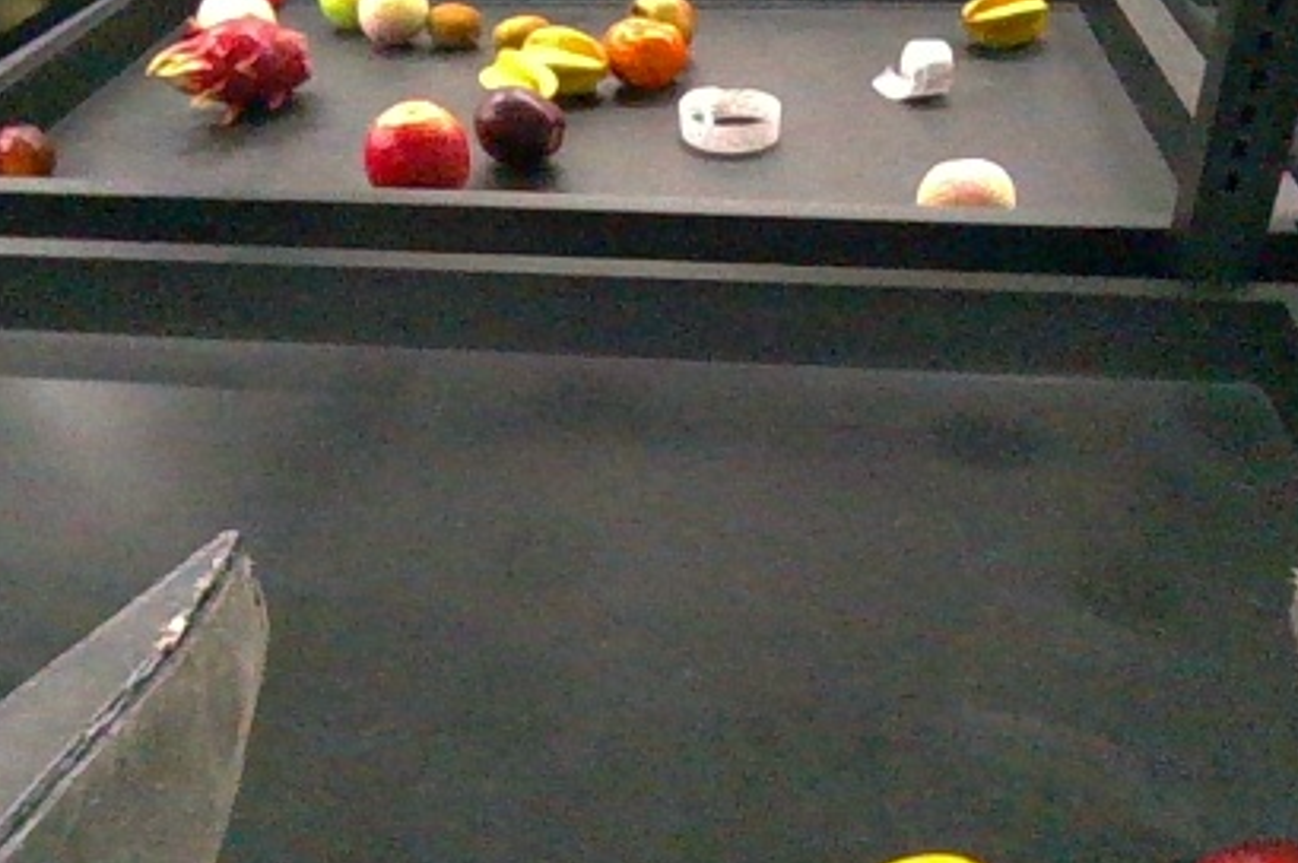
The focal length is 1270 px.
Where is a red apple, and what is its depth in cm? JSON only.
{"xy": [417, 147], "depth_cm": 110.3}
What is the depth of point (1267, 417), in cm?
83.8
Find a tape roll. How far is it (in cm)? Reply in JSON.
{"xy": [728, 122], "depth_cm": 122.1}
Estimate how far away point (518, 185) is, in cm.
115.1
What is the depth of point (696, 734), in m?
0.634
